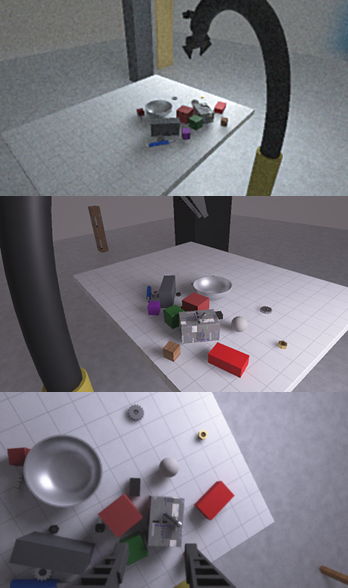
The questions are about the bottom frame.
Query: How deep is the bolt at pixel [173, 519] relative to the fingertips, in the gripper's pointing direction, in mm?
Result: 203 mm
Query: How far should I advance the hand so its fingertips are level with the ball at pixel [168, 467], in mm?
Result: 270 mm
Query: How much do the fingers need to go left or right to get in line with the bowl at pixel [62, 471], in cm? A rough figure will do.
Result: left: 21 cm
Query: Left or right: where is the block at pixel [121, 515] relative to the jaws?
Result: left
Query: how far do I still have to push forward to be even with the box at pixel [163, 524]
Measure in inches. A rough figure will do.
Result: 8 in
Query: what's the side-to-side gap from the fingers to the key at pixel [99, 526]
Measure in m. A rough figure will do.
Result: left: 0.14 m
